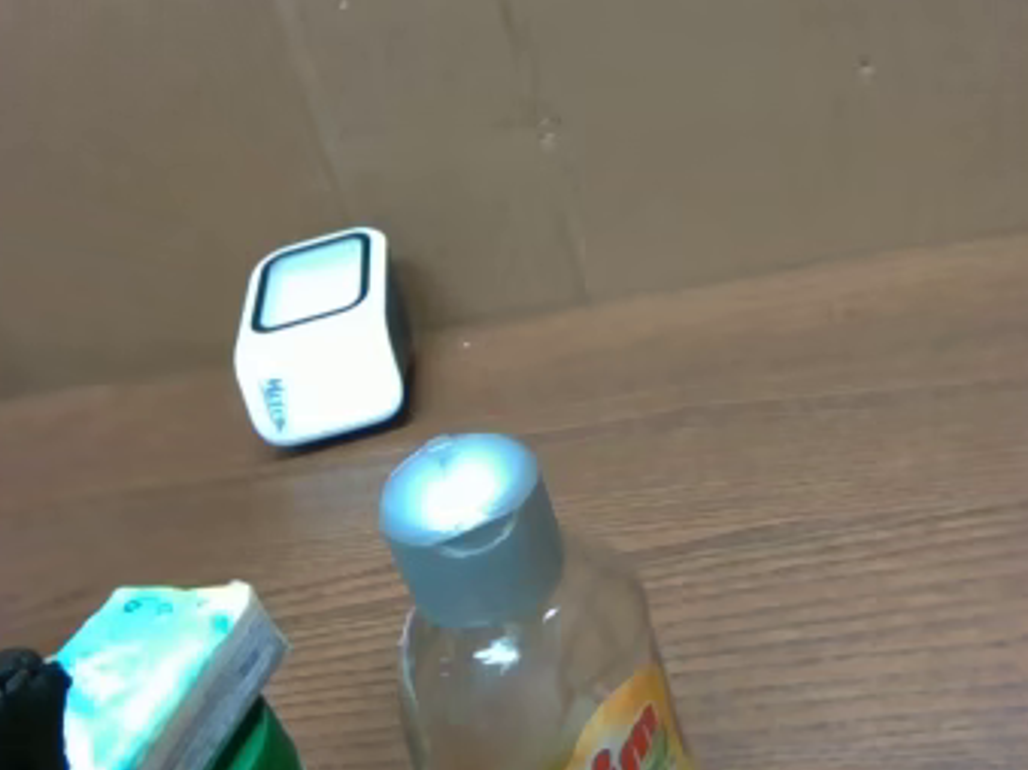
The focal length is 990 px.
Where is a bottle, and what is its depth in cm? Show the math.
Pixel: (541, 726)
Endpoints: (405, 718), (652, 644)
Size in pixels = sqrt((652 - 405)^2 + (718 - 644)^2) = 258 px
Real size: about 5.1 cm
Depth = focal length * real size / size in pixels = 990 * 5.1 / 258 = 19.6 cm
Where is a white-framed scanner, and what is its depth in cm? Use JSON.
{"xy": [325, 328], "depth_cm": 55.1}
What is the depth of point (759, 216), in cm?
60.9
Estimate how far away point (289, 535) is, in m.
0.493
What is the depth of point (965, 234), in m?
0.589
